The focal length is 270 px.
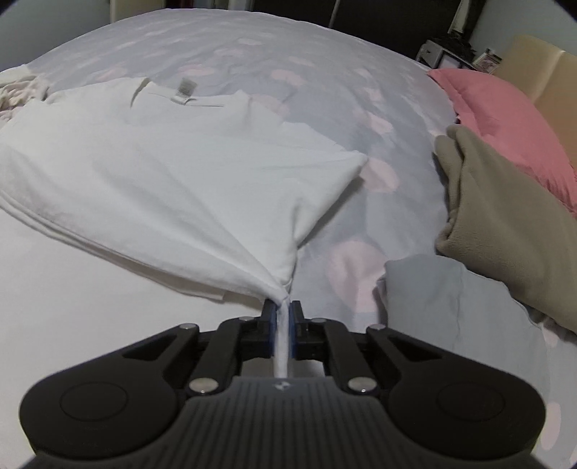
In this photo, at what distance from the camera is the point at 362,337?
0.090 metres

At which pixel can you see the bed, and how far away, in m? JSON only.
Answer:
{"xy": [325, 54], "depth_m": 0.617}

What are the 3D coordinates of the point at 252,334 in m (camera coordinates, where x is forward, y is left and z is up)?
(0.093, 0.012, -0.033)

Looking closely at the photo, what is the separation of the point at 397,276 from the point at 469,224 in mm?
118

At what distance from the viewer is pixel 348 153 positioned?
23.8 cm

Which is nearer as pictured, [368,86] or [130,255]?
[130,255]

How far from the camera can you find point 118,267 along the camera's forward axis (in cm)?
16.6

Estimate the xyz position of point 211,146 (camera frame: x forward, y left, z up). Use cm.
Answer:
(24.8, 7.2, 9.6)

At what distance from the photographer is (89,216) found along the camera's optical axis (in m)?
0.159

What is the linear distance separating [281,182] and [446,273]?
154 mm

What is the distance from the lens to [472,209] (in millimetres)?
230

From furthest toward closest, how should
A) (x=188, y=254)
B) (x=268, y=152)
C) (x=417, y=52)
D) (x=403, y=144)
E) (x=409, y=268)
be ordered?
(x=417, y=52) → (x=403, y=144) → (x=268, y=152) → (x=409, y=268) → (x=188, y=254)

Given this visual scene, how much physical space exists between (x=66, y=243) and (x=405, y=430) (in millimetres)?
234

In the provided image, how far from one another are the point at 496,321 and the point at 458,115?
0.664 metres

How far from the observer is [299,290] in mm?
200

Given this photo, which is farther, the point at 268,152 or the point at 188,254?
the point at 268,152

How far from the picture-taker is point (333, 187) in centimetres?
21.9

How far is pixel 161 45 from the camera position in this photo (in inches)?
19.11
